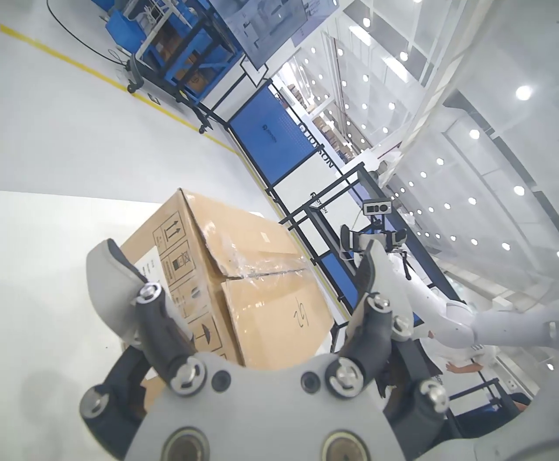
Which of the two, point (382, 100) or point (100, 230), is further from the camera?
point (382, 100)

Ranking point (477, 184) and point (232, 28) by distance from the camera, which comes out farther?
point (477, 184)

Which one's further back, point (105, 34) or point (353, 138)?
point (353, 138)

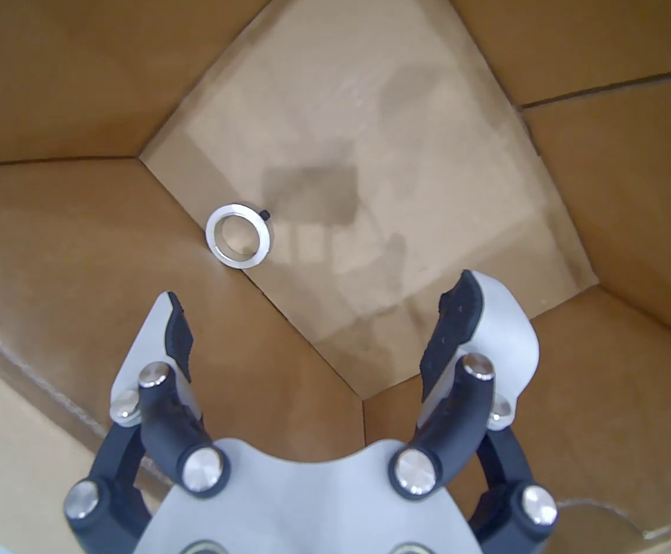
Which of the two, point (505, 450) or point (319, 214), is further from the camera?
point (319, 214)

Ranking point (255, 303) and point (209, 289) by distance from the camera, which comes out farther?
point (255, 303)

